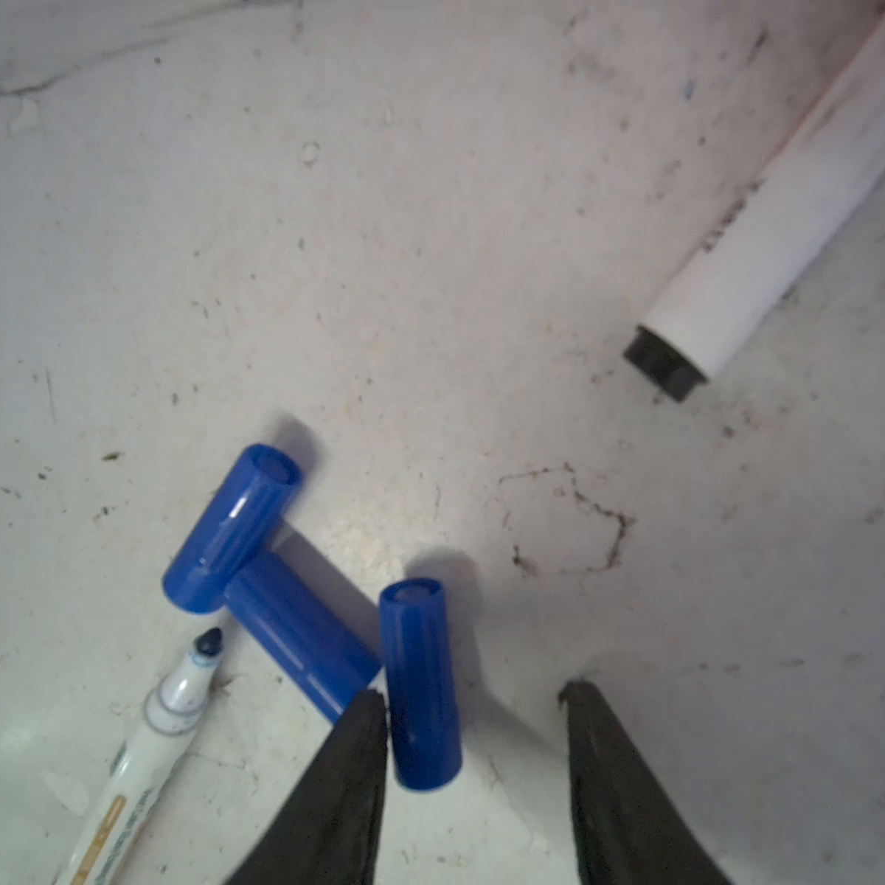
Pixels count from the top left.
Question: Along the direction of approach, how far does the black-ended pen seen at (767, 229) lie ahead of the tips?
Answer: About 0.011 m.

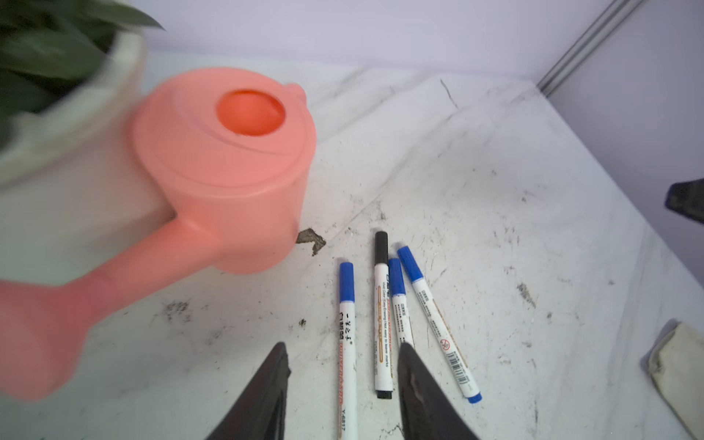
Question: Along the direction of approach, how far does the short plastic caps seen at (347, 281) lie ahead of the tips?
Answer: About 0.118 m.

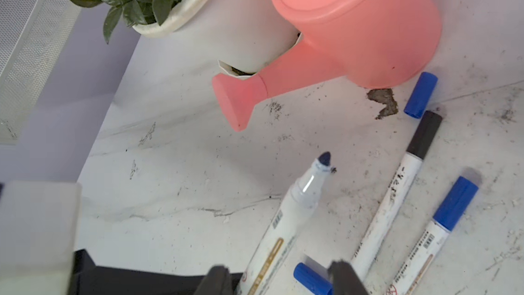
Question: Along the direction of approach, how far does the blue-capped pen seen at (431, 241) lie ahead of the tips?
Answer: About 0.086 m.

